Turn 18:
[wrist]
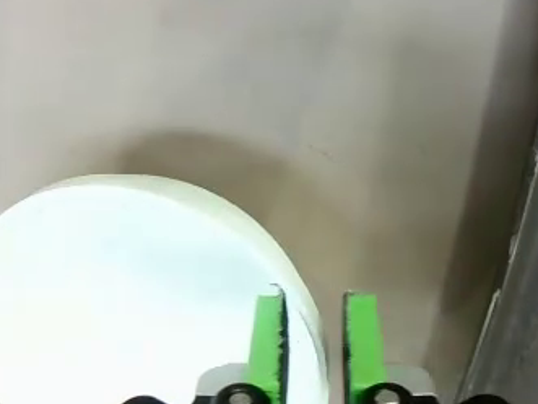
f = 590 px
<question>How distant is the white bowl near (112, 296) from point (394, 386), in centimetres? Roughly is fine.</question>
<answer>About 9 centimetres.</answer>
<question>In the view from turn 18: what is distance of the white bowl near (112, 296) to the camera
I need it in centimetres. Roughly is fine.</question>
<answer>About 16 centimetres.</answer>
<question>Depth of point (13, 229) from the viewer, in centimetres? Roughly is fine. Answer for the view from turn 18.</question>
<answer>About 15 centimetres.</answer>
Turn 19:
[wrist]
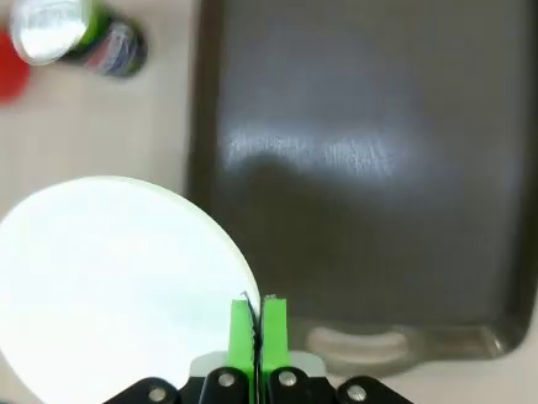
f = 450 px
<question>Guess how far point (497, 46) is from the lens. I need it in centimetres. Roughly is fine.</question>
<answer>About 31 centimetres.</answer>
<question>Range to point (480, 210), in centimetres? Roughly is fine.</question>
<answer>About 33 centimetres.</answer>
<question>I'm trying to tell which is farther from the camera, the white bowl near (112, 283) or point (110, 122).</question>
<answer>Point (110, 122).</answer>
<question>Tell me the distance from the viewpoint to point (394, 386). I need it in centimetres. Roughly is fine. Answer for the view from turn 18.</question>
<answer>About 10 centimetres.</answer>
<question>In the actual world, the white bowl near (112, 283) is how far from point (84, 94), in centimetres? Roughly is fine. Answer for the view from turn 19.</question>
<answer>About 25 centimetres.</answer>
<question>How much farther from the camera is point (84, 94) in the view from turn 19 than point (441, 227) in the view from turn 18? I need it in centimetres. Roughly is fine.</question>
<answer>16 centimetres.</answer>
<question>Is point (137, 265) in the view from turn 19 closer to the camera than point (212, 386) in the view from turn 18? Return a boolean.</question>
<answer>False</answer>
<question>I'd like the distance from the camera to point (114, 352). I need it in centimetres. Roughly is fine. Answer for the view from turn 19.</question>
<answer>About 16 centimetres.</answer>
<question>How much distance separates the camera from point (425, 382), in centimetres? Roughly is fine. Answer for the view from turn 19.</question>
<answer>About 36 centimetres.</answer>
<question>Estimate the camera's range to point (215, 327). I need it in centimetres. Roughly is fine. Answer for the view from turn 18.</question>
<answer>About 16 centimetres.</answer>
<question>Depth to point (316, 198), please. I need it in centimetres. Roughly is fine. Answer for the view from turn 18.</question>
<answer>About 18 centimetres.</answer>
